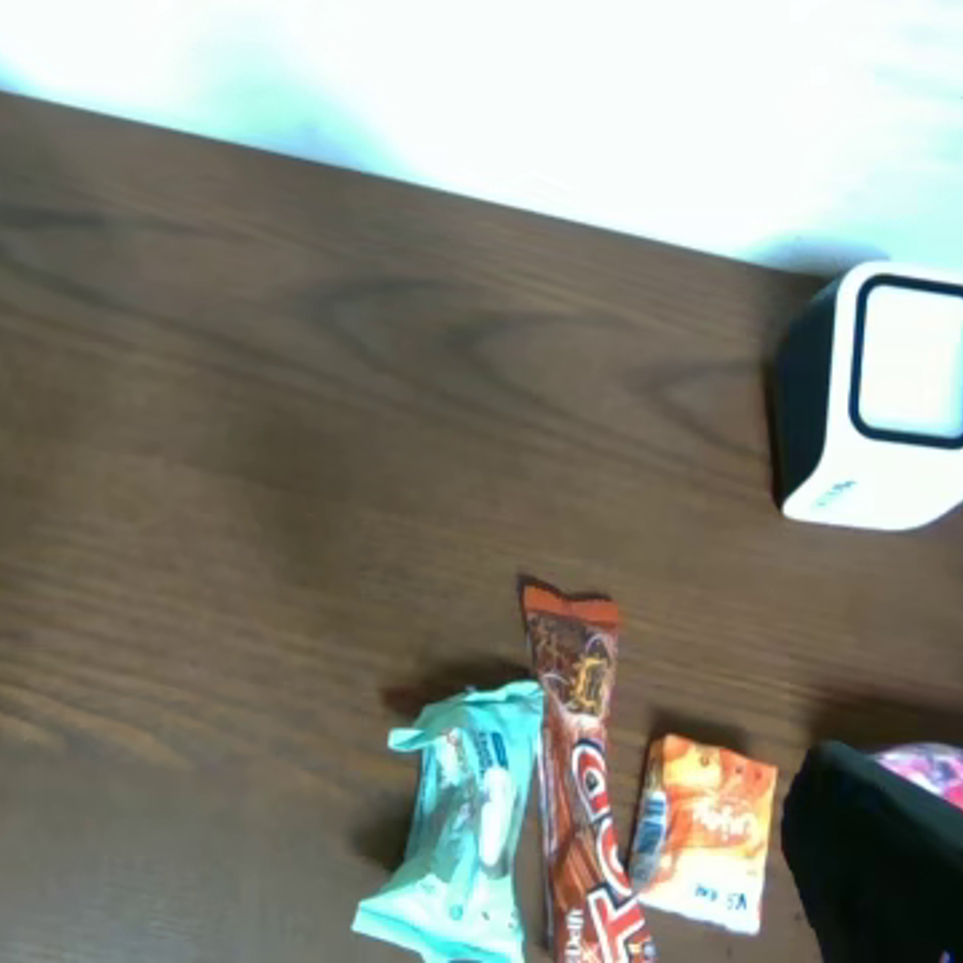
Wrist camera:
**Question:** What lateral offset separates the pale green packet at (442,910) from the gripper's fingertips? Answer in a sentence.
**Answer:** The left/right gap between the gripper fingers and the pale green packet at (442,910) measures 3.1 centimeters to the right.

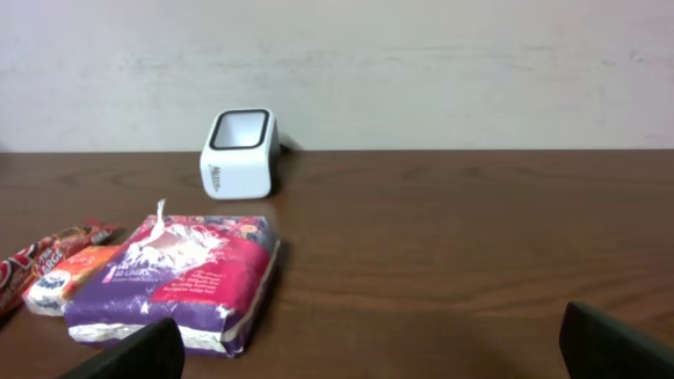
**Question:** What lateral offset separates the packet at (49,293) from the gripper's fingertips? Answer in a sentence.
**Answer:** The left/right gap between the gripper fingers and the packet at (49,293) measures 26.4 centimeters to the left.

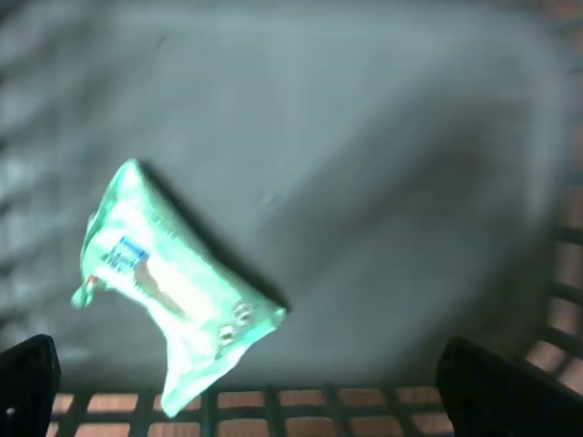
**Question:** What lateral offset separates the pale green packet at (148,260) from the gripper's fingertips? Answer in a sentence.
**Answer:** The left/right gap between the gripper fingers and the pale green packet at (148,260) measures 5.0 centimeters to the left.

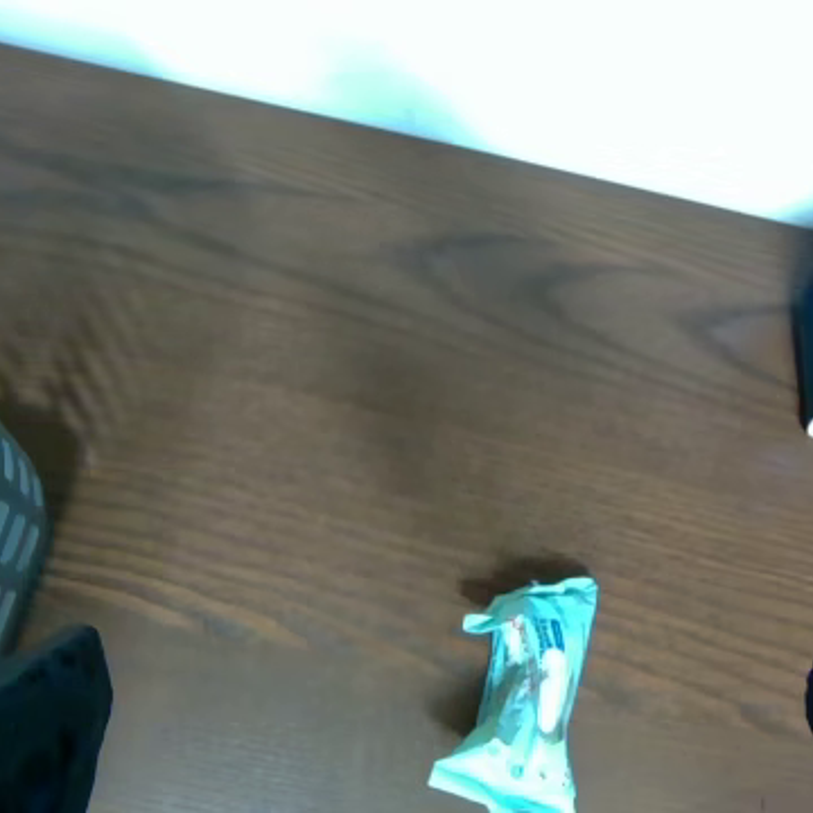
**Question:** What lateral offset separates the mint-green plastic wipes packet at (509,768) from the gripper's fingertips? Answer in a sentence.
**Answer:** The left/right gap between the gripper fingers and the mint-green plastic wipes packet at (509,768) measures 2.5 centimeters to the right.

